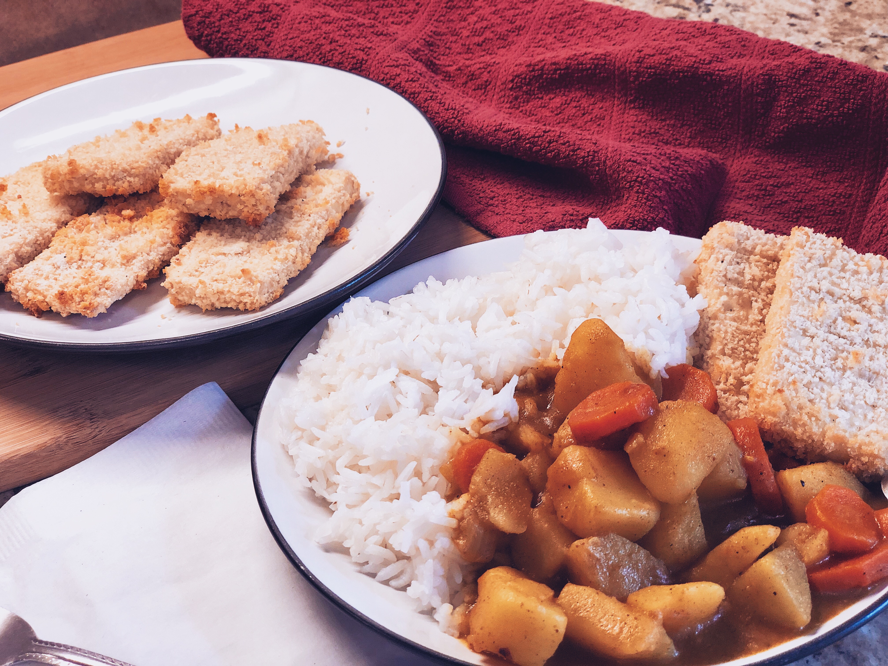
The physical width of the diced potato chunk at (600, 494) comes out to 3 centimetres.
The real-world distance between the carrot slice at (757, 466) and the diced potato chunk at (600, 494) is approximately 6 centimetres.
